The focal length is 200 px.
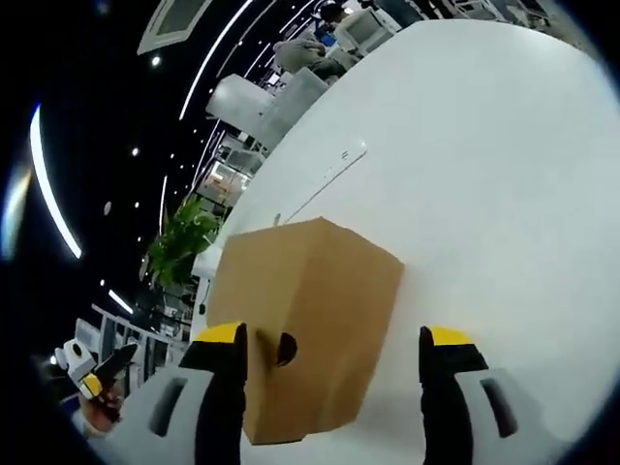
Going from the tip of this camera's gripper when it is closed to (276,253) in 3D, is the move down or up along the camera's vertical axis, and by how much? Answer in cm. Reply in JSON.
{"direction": "up", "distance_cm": 4.3}

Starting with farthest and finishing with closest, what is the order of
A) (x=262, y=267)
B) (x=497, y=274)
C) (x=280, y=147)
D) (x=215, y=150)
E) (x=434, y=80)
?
(x=215, y=150) → (x=280, y=147) → (x=434, y=80) → (x=262, y=267) → (x=497, y=274)

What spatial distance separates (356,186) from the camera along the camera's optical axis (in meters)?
0.266

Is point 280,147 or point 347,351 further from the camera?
point 280,147

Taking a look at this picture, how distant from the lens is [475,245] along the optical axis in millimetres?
120

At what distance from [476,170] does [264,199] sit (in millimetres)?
593

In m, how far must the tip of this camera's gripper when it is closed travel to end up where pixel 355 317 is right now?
0.011

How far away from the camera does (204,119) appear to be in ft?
14.444

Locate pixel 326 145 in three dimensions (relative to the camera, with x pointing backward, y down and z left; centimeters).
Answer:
(-40.8, -19.2, -0.7)

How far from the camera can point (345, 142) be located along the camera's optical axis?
0.345 metres

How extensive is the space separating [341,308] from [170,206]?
6.698 m

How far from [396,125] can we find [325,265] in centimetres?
24.2

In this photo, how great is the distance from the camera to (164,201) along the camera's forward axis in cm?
453.1

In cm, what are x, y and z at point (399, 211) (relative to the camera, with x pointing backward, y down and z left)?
(-19.3, -2.3, -7.5)

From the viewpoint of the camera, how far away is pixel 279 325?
9.9cm

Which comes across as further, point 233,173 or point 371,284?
point 233,173

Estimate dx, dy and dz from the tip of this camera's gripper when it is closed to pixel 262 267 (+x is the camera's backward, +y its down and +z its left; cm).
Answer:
(-2.2, -3.0, 5.8)

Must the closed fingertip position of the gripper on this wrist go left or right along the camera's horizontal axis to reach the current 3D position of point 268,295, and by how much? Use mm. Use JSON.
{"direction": "left", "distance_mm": 46}

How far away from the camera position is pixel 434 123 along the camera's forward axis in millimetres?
191

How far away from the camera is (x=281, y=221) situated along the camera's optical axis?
43.2 centimetres

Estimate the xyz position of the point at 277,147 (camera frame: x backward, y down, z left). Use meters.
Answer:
(-0.871, -0.407, 0.215)

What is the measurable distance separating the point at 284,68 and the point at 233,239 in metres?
2.610

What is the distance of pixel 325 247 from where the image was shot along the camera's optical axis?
0.369 ft

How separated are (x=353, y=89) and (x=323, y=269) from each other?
1.785ft

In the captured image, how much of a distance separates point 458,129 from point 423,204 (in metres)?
0.099

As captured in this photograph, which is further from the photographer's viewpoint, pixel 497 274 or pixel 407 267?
pixel 407 267

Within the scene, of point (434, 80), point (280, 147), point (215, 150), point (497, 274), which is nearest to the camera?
point (497, 274)
